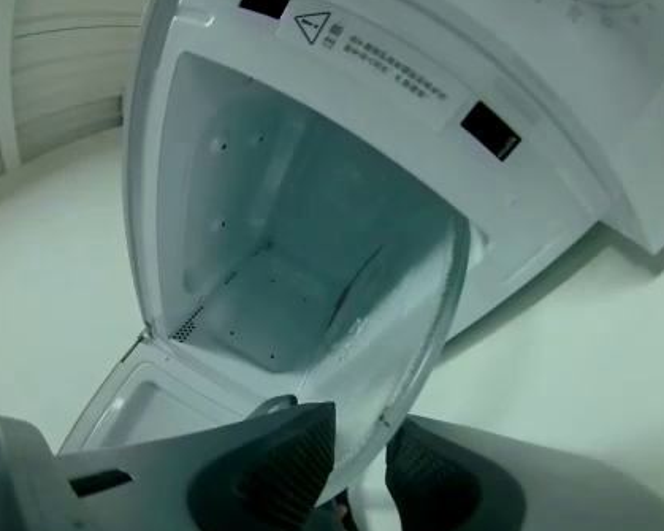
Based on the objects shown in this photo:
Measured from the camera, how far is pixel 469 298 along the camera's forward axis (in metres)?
0.112

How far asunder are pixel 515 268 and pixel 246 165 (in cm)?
28.8

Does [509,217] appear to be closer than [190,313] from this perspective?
Yes

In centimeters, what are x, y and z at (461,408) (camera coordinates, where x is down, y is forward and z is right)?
(8.5, 11.5, 7.6)

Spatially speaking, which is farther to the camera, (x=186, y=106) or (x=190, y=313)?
(x=190, y=313)

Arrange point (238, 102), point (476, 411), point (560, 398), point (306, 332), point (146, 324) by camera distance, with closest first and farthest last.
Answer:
point (560, 398), point (476, 411), point (238, 102), point (146, 324), point (306, 332)

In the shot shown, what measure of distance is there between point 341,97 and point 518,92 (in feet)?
0.209

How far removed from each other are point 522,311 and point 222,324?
1.105 feet

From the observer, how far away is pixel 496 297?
106 mm

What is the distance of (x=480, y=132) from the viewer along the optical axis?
7.3 centimetres

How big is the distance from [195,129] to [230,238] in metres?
0.215

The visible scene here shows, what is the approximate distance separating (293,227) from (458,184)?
0.370 meters

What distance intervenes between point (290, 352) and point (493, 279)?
29.6 centimetres

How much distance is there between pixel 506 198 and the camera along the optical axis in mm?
81

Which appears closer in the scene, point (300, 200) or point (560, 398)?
point (560, 398)

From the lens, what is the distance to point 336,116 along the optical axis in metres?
0.088

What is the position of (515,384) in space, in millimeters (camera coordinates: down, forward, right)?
(60, 91, 92)

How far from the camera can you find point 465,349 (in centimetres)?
14.3

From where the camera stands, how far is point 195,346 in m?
0.274

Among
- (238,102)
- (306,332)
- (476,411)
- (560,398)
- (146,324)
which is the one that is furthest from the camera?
(306,332)

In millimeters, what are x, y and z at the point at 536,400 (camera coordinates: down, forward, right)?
(61, 75, 92)

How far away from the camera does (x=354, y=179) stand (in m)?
0.358

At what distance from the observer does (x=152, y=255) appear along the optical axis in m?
0.177
